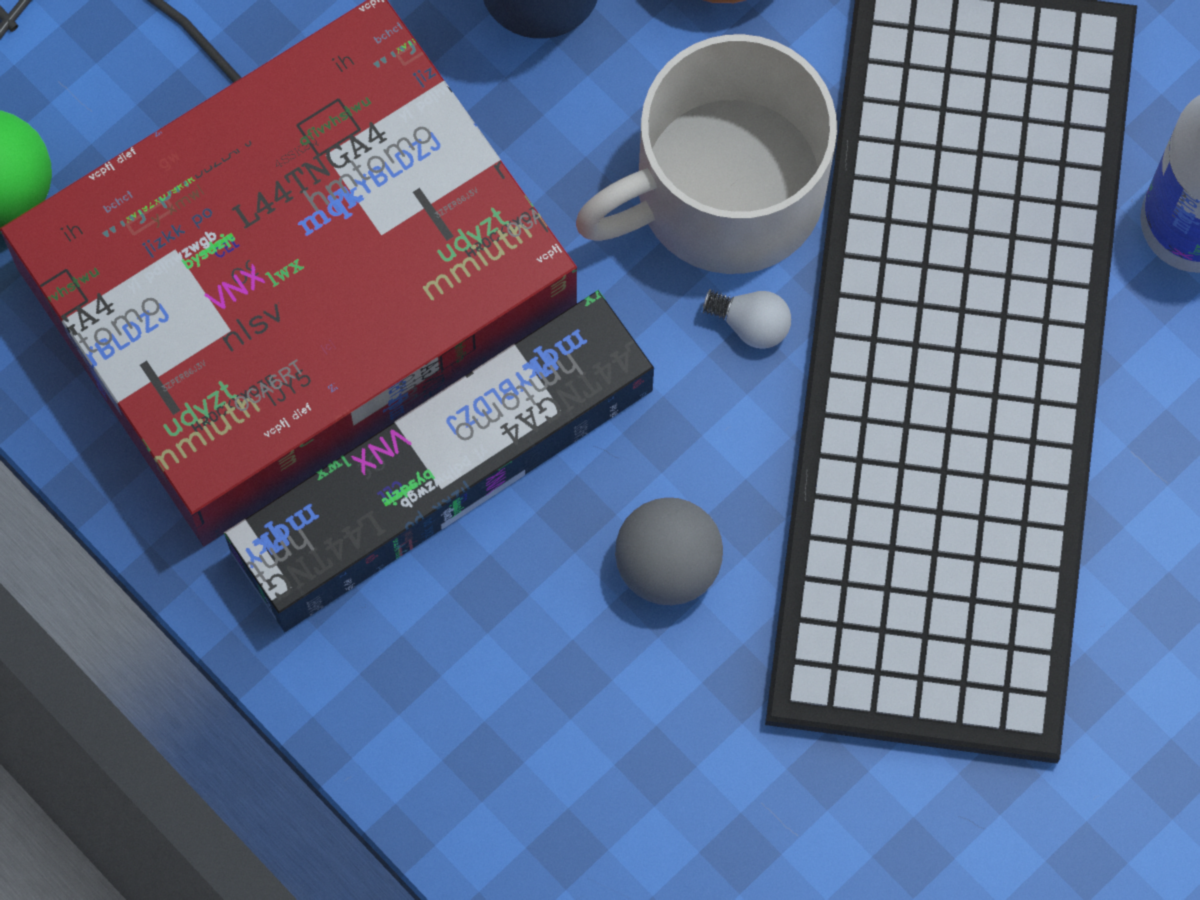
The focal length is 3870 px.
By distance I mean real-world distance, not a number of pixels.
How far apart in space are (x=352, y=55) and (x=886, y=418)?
11.39 inches

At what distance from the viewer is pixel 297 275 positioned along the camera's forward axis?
1706mm

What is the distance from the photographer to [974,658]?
170.5 cm

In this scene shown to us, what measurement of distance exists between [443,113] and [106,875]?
909 millimetres

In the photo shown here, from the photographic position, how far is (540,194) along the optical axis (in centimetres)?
177.9

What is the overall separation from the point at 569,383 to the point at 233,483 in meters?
0.156

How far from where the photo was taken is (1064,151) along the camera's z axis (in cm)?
177.2

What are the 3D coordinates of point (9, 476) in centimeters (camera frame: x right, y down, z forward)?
(-40.0, 1.8, 262.4)

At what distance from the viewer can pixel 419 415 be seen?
67.34 inches

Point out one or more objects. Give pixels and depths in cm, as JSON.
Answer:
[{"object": "ball", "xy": [669, 551], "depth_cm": 168.6}]

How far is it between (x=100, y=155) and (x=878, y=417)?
378mm

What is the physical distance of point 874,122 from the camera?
1.772 metres

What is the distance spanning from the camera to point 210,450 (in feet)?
5.527

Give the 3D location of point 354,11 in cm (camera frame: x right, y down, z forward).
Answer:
(-11.0, -19.7, 174.0)

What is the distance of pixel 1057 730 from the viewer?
1.699 metres
